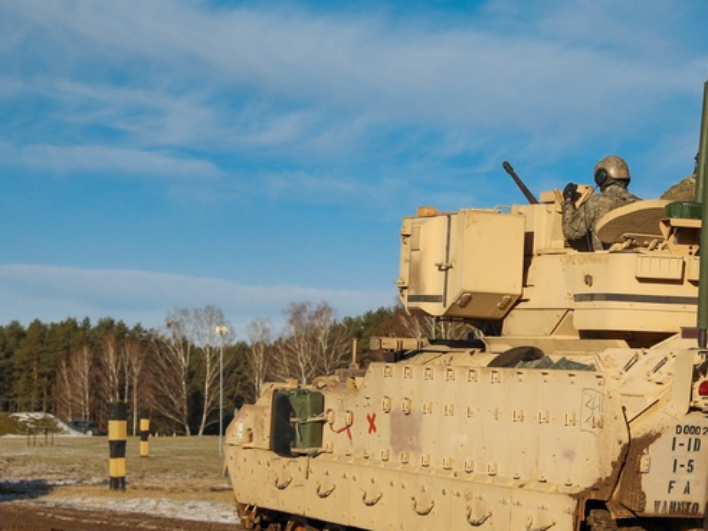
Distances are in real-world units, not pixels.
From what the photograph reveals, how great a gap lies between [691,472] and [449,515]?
112 inches

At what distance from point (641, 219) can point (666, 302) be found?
1134mm

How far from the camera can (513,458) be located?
11.6 meters

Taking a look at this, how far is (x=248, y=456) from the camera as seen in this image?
53.6 ft

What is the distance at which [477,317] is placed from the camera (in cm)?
1437

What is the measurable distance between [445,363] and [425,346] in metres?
1.62

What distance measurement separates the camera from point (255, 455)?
638 inches

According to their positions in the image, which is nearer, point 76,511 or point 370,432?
point 370,432

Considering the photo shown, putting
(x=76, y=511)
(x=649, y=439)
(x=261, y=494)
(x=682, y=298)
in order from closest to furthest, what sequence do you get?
(x=649, y=439)
(x=682, y=298)
(x=261, y=494)
(x=76, y=511)

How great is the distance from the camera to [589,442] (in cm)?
1044

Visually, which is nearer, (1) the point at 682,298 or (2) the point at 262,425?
(1) the point at 682,298

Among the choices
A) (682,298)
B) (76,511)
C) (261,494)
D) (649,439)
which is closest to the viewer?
(649,439)

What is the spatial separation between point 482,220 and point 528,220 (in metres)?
0.53

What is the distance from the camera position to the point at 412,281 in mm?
15135

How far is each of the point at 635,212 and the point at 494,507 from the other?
310cm

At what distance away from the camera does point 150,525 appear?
2184cm

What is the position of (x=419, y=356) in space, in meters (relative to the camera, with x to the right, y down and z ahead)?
(0.63, 0.88, 14.74)

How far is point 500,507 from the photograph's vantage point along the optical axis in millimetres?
11565

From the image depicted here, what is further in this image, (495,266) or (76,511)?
(76,511)

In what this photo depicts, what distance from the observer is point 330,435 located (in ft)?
49.1

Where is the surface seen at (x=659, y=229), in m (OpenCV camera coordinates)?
(2.69, -0.32, 13.25)

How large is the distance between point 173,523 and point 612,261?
11.5 metres

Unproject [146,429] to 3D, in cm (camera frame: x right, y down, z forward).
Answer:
(-532, 422, 3955)
